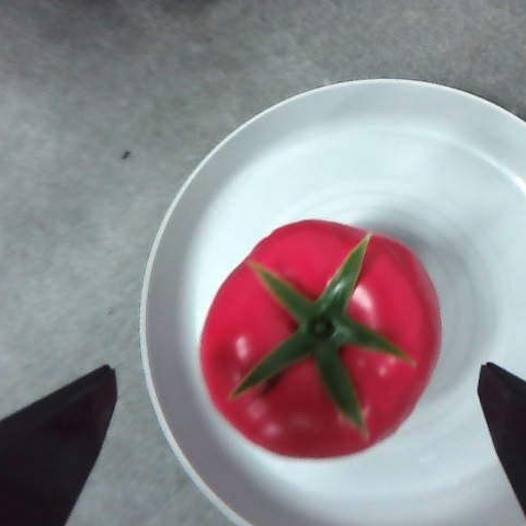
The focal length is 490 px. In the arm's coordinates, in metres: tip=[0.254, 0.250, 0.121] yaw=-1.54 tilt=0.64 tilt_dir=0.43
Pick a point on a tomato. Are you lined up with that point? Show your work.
Tomato: at (321, 338)
Where the gripper would land, going straight down: (319, 378)
Gap right in the picture: about 0.000 m
Gap up in the picture: about 0.011 m
Picture right, in the arm's axes = (cos(yaw), sin(yaw)) = (cos(-1.54), sin(-1.54)) = (0.031, -1.000)
Picture up, in the arm's axes = (-sin(yaw), cos(yaw)) = (1.000, 0.031)
Move = gap right * picture right + gap up * picture up = 0.000 * (0.031, -1.000) + 0.011 * (1.000, 0.031) = (0.011, 0.000) m
Goal = tip + move = (0.254, 0.250) + (0.011, 0.000) = (0.265, 0.250) m
Length of the move = sqrt(0.011^2 + 0.000^2) = 0.011 m
Lined up (within 0.02 m)? 0.011 < 0.02, so yes
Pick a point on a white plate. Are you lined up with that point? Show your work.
White plate: at (487, 197)
Where the gripper would land, going straight down: (319, 378)
Gap right in the picture: about 0.055 m
Gap up in the picture: about 0.070 m
Picture right, in the arm's axes = (cos(yaw), sin(yaw)) = (cos(-1.54), sin(-1.54)) = (0.031, -1.000)
Picture up, in the arm's axes = (-sin(yaw), cos(yaw)) = (1.000, 0.031)
Move = gap right * picture right + gap up * picture up = 0.055 * (0.031, -1.000) + 0.070 * (1.000, 0.031) = (0.072, -0.053) m
Goal = tip + move = (0.254, 0.250) + (0.072, -0.053) = (0.326, 0.197) m
Length of the move = sqrt(0.072^2 + (-0.053)^2) = 0.089 m
Lined up (within 0.02 m)? 0.089 >= 0.02, so no
